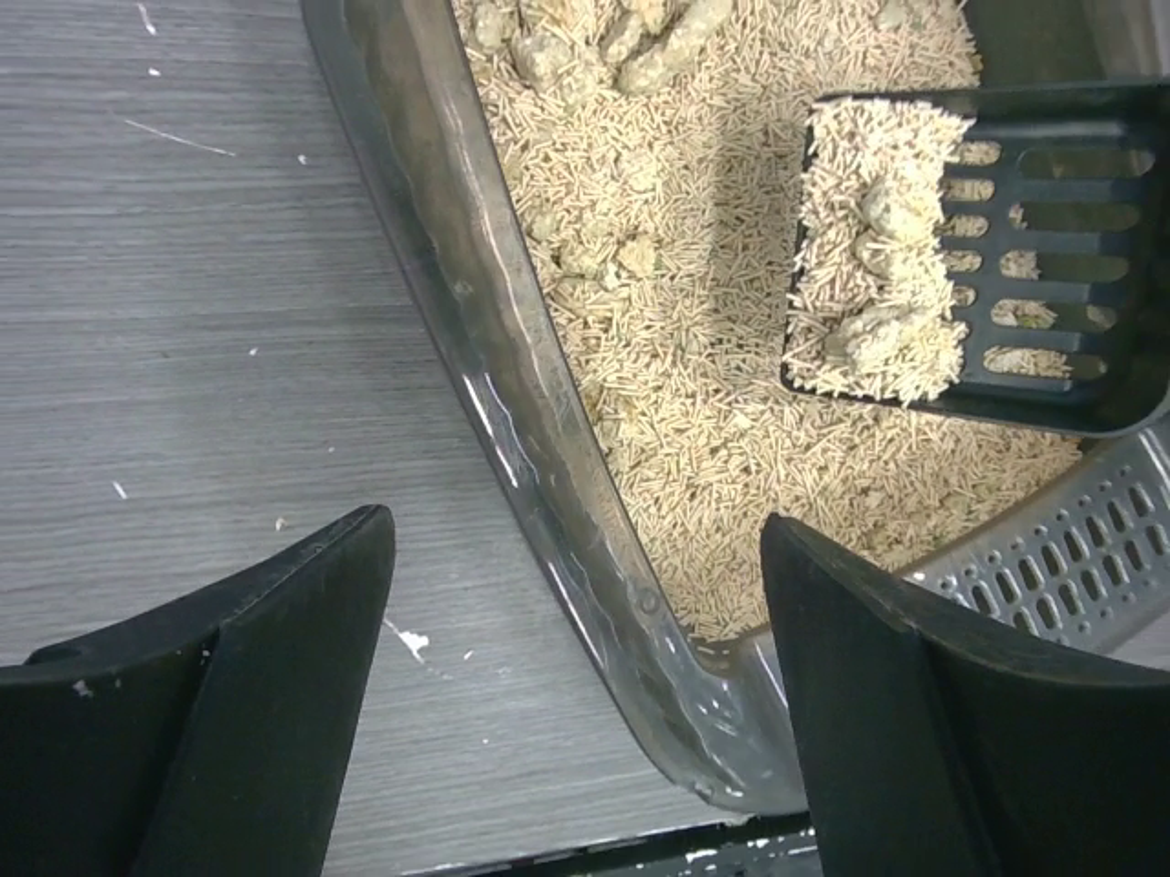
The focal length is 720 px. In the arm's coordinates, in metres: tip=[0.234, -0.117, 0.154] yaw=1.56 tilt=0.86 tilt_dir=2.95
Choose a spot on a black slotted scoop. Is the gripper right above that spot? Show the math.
Black slotted scoop: at (1083, 163)
Going straight down, the gripper lands at: (527, 487)
Offset right in the picture ≈ 0.177 m
Offset up in the picture ≈ 0.106 m
Picture right, in the arm's axes = (cos(yaw), sin(yaw)) = (cos(1.56), sin(1.56)) = (0.011, 1.000)
Picture up, in the arm's axes = (-sin(yaw), cos(yaw)) = (-1.000, 0.011)
Move = offset right · picture right + offset up · picture up = 0.177 · (0.011, 1.000) + 0.106 · (-1.000, 0.011) = (-0.104, 0.178) m
New position = tip + move = (0.234, -0.117) + (-0.104, 0.178) = (0.130, 0.061) m
Length of the move = √((-0.104)² + 0.178²) = 0.206 m
Lined up (within 0.02 m)? 0.206 ≥ 0.02, so no
